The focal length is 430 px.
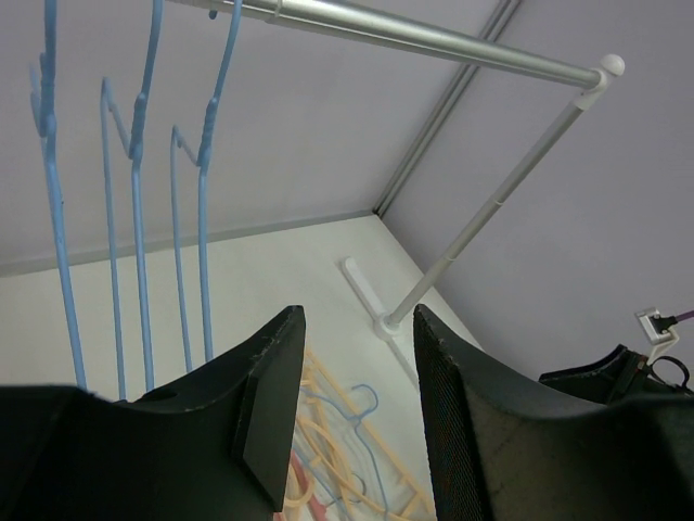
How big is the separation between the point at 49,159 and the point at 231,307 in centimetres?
36.7

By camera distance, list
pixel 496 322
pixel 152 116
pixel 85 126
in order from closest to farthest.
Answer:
1. pixel 85 126
2. pixel 152 116
3. pixel 496 322

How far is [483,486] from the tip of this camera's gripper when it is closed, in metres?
0.087

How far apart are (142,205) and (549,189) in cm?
79.0

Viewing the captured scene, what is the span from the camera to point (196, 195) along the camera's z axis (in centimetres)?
79.4

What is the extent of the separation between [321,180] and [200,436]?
3.103 ft

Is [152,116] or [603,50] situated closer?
[152,116]

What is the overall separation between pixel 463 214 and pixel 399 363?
1.317ft

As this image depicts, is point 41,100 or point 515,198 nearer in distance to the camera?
point 41,100

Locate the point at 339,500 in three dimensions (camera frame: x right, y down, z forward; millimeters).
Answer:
(-19, 365, 642)

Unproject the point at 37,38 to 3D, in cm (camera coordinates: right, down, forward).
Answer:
(-35.6, -25.1, 47.4)

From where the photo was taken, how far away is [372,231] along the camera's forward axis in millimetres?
1130

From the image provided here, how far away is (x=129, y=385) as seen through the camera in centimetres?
62.7

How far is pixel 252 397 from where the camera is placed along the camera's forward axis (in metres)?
0.082

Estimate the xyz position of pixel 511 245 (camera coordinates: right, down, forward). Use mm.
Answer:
(359, -35, 957)

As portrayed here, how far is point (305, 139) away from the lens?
0.845 metres

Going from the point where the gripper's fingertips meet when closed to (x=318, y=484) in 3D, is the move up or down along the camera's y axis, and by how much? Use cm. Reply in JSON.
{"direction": "down", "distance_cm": 32.3}

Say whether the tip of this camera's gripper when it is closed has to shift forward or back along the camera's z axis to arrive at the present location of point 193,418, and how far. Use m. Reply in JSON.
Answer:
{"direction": "back", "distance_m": 0.092}

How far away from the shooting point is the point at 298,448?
26.29 inches

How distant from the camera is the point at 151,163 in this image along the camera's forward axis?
685mm

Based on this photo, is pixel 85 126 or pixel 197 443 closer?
pixel 197 443

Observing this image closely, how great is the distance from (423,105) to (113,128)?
654mm

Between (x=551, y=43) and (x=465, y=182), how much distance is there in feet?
1.081

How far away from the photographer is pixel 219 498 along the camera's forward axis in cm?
6.9

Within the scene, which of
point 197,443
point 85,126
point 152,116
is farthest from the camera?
point 152,116

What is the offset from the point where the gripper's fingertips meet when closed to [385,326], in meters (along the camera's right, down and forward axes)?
(0.068, 0.116, 0.736)

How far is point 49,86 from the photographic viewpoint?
1.687 feet
